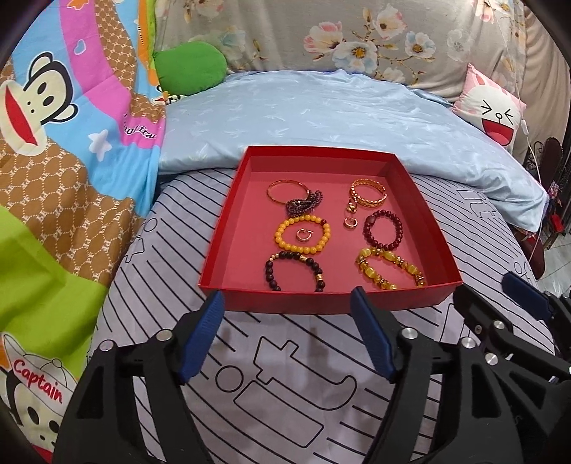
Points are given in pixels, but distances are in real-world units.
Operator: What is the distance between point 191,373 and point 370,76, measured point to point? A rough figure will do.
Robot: I get 123 cm.
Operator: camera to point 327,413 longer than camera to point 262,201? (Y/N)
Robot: N.
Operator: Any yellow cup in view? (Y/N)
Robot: N.
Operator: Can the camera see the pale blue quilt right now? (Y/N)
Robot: Y.
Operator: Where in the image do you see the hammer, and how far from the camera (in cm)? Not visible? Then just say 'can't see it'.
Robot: can't see it
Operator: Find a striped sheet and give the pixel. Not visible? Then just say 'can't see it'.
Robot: 303,361
